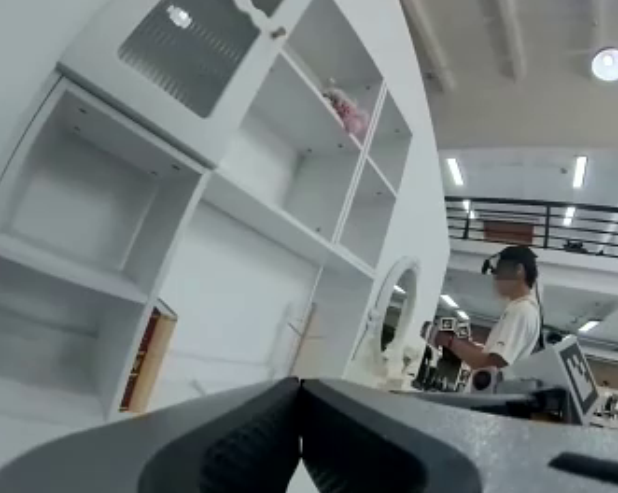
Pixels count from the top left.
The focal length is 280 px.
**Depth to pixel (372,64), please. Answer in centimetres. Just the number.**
82.9

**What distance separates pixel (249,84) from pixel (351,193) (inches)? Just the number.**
16.8

